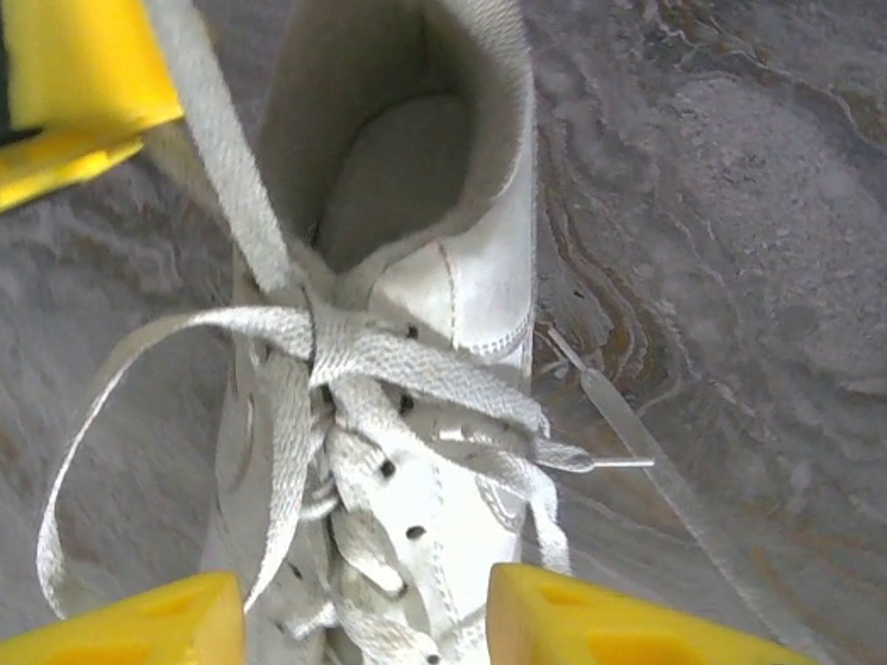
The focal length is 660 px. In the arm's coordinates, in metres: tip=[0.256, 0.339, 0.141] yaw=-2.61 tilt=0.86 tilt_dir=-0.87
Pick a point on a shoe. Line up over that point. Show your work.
Shoe: at (384, 447)
Where the gripper would land: (406, 609)
Offset right in the image ≈ -0.002 m
Offset up in the image ≈ 0.029 m
Image right, in the arm's axes = (cos(yaw), sin(yaw)) = (cos(-2.61), sin(-2.61)) = (-0.862, -0.507)
Image up, in the arm's axes = (-sin(yaw), cos(yaw)) = (0.507, -0.862)
Move = offset right × image right + offset up × image up = -0.002 × (-0.862, -0.507) + 0.029 × (0.507, -0.862) = (0.016, -0.024) m
Goal = tip + move = (0.256, 0.339) + (0.016, -0.024) = (0.272, 0.315) m
Length of the move = √(0.016² + (-0.024)²) = 0.029 m
Already lined up (within 0.02 m)? 0.029 ≥ 0.02, so no
